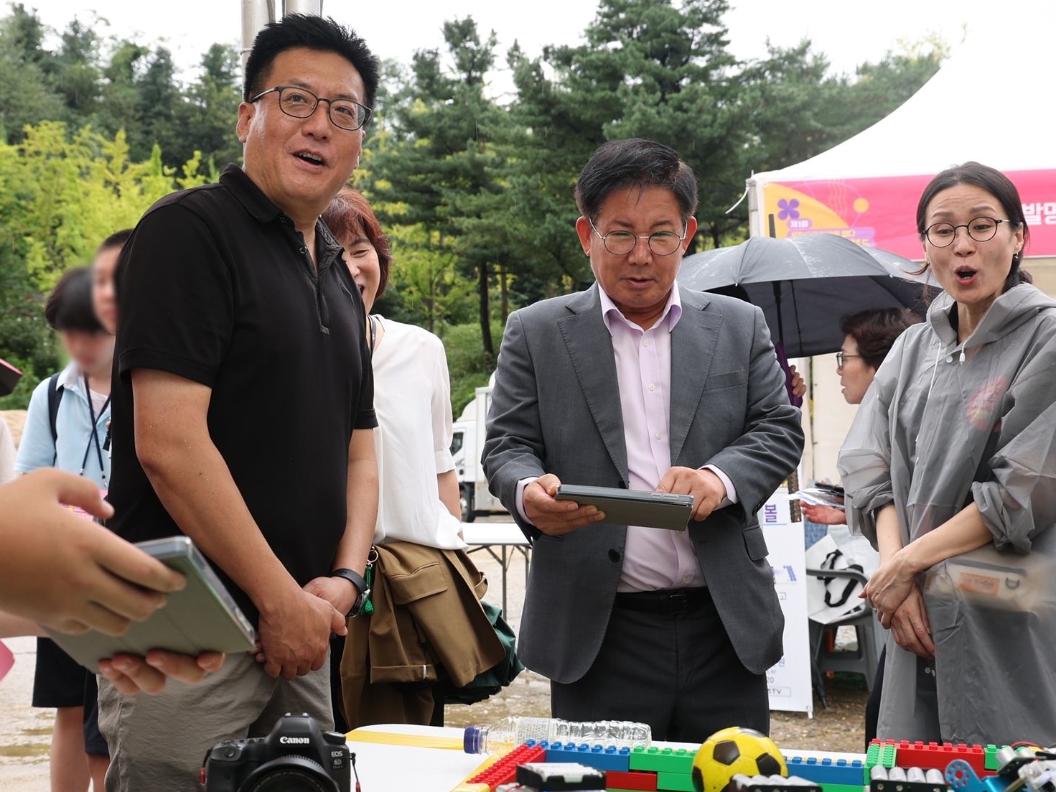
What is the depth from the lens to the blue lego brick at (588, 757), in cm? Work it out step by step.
Edge pixels: (546, 753), (629, 759)
Physical span across the view ≈ 12.9 cm
Span in the image = √((629 - 546)² + (759 - 753)²) = 83 px
Focal length ≈ 1260 px
Depth = focal length × physical span / span in the image = 1260 × 12.9 / 83 = 195.8 cm
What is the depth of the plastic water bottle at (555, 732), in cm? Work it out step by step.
Edge pixels: (482, 731), (650, 738)
Physical span across the view ≈ 28.0 cm
Span in the image = √((650 - 482)² + (738 - 731)²) = 168 px
Depth = focal length × physical span / span in the image = 1260 × 28.0 / 168 = 210.0 cm
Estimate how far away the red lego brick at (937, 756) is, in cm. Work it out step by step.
Edge pixels: (896, 755), (985, 760)
Physical span across the view ≈ 13.3 cm
Span in the image = √((985 - 896)² + (760 - 755)²) = 89 px
Depth = focal length × physical span / span in the image = 1260 × 13.3 / 89 = 188.3 cm
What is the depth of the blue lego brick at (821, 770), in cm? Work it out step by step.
Edge pixels: (788, 767), (864, 769)
Physical span across the view ≈ 11.0 cm
Span in the image = √((864 - 788)² + (769 - 767)²) = 76 px
Depth = focal length × physical span / span in the image = 1260 × 11.0 / 76 = 182.4 cm
